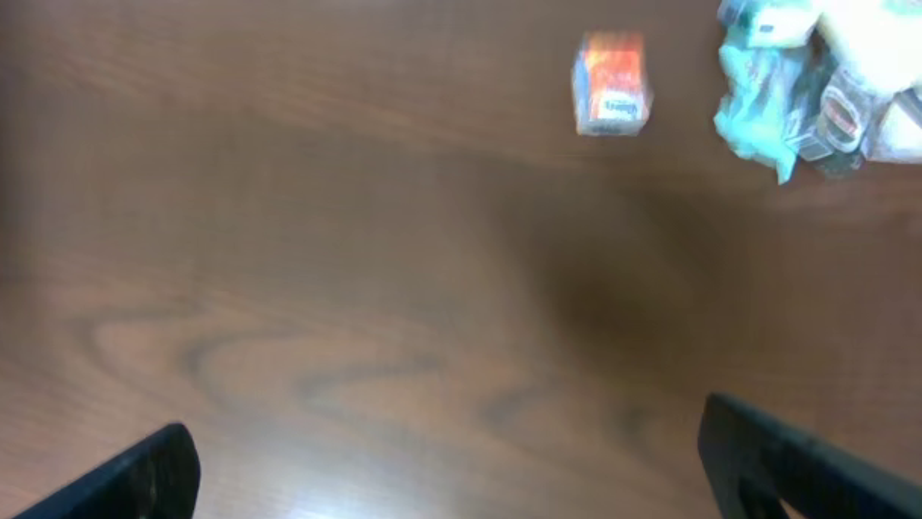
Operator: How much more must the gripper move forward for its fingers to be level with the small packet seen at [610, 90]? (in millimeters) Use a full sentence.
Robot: Along where the gripper points, the separation between its tips and the small packet seen at [610, 90] is 365 millimeters.
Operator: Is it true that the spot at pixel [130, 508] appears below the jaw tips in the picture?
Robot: Yes.
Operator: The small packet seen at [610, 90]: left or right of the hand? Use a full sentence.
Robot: Measured against the claw, the small packet seen at [610, 90] lies right.
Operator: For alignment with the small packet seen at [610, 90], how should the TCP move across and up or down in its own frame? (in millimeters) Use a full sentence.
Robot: The in-plane displacement from the gripper axis to the small packet seen at [610, 90] amounts to 146 millimeters to the right and 38 millimeters up.
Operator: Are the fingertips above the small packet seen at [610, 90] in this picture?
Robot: No.
